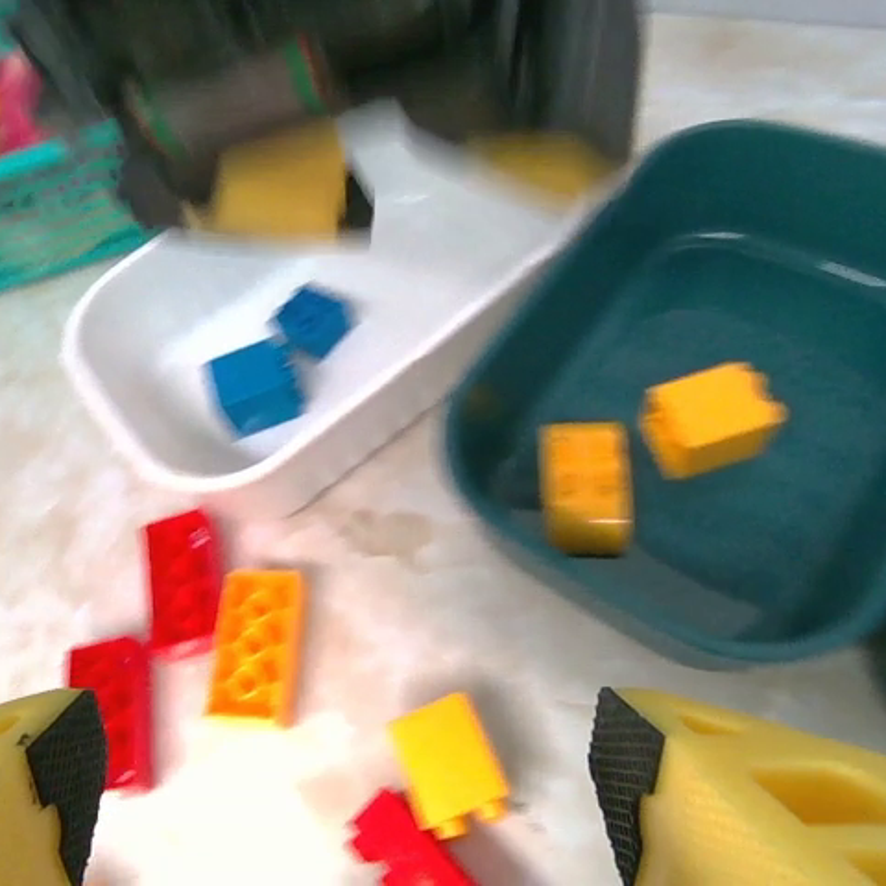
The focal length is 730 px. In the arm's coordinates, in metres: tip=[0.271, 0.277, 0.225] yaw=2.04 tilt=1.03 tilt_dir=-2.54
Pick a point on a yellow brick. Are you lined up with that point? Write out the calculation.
Yellow brick: pixel (445, 757)
Going straight down, the gripper lands at: (474, 842)
Offset right in the image ≈ -0.006 m
Offset up in the image ≈ 0.026 m
Image right, in the arm's axes = (cos(yaw), sin(yaw)) = (cos(2.04), sin(2.04)) = (-0.452, 0.892)
Image up, in the arm's axes = (-sin(yaw), cos(yaw)) = (-0.892, -0.452)
Move = offset right · image right + offset up · image up = -0.006 · (-0.452, 0.892) + 0.026 · (-0.892, -0.452) = (-0.020, -0.017) m
Goal = tip + move = (0.271, 0.277) + (-0.020, -0.017) = (0.251, 0.260) m
Distance to move = √((-0.020)² + (-0.017)²) = 0.026 m
Lined up (within 0.02 m)? 0.026 ≥ 0.02, so no
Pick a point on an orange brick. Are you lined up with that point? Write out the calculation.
Orange brick: pixel (257, 643)
Going straight down, the gripper lands at: (474, 842)
Offset right in the image ≈ -0.084 m
Offset up in the image ≈ 0.077 m
Image right, in the arm's axes = (cos(yaw), sin(yaw)) = (cos(2.04), sin(2.04)) = (-0.452, 0.892)
Image up, in the arm's axes = (-sin(yaw), cos(yaw)) = (-0.892, -0.452)
Move = offset right · image right + offset up · image up = -0.084 · (-0.452, 0.892) + 0.077 · (-0.892, -0.452) = (-0.031, -0.110) m
Goal = tip + move = (0.271, 0.277) + (-0.031, -0.110) = (0.240, 0.167) m
Distance to move = √((-0.031)² + (-0.110)²) = 0.114 m
Lined up (within 0.02 m)? 0.114 ≥ 0.02, so no
